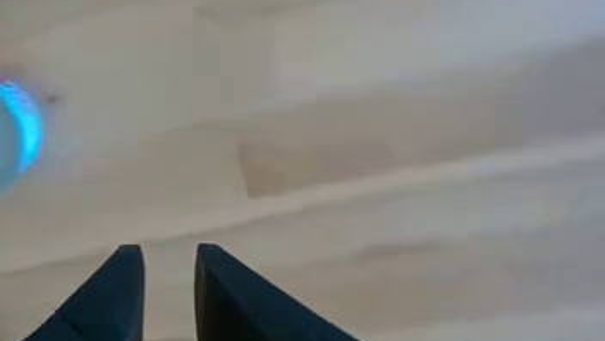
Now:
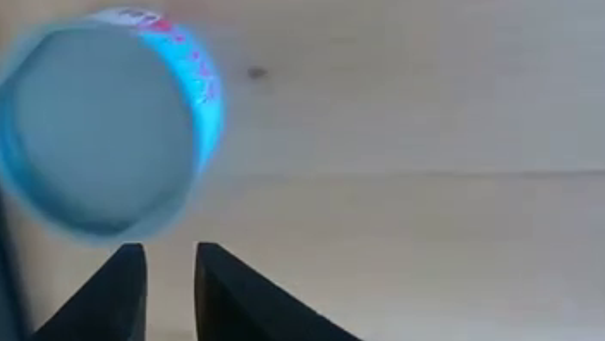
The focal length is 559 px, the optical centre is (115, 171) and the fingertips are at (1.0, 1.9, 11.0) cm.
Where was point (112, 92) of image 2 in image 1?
out of view
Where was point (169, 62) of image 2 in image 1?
[1, 95]
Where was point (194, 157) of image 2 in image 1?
[22, 147]
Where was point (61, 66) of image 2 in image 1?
out of view
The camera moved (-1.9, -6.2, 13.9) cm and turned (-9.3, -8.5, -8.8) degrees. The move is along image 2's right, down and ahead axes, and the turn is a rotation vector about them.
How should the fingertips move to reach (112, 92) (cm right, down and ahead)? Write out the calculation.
Match in image 1: out of view, so can't triangulate
Estimated depth ≈ 14.5 cm
Right of the camera = (x - centre x) · depth / focal length = (112 - 115) · 14.5 / 559 = -0.1 cm
Down from the camera = (y - centre y) · depth / focal length = (92 - 171) · 14.5 / 559 = -2.0 cm
Offset = (right, down, depth) - fingertips = (-0.1, -2.0, 14.5) - (1.0, 1.9, 11.0) = (-1.1, -3.9, 3.5) cm
Would the fingertips close on that exact spot? no
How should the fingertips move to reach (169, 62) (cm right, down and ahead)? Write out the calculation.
Match in image 1: (1, 95)
Lens distortion: small
With the camera's turn undone = (1, 95) rotated by (9.3, 8.5, 8.8) degrees = (103, -9)
Disparity in y = -9 - 62 = -71 px
Pixels from centre = -9 - 171 = -180 px
Depth = (focal length · move down - pixels from centre · move ahead) / disparity = (559 · (-6.2) - (-180) · 13.9) / (-71) = (-3465.8 - (-2502)) / (-71) = -963.8 / (-71) = 13.6 cm
Right of the camera = (x - centre x) · depth / focal length = (169 - 115) · 13.6 / 559 = 1.3 cm
Down from the camera = (y - centre y) · depth / focal length = (62 - 171) · 13.6 / 559 = -2.7 cm
Offset = (right, down, depth) - fingertips = (1.3, -2.7, 13.6) - (1.0, 1.9, 11.0) = (0.3, -4.6, 2.6) cm
Would the fingertips close on that exact spot? no
